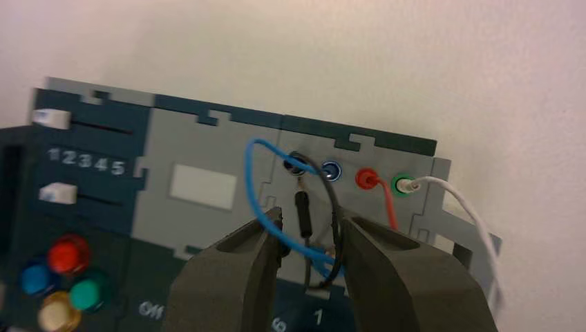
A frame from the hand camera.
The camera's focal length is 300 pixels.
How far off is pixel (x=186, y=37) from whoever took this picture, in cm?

Close to 30.5cm.

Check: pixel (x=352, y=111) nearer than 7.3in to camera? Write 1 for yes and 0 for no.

0

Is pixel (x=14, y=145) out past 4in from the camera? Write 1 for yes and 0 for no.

1

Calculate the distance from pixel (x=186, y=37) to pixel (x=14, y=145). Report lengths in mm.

Best guess: 180mm.

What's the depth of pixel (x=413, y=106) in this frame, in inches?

Roughly 10.4in from the viewpoint.

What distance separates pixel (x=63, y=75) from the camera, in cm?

The depth is 33.4cm.

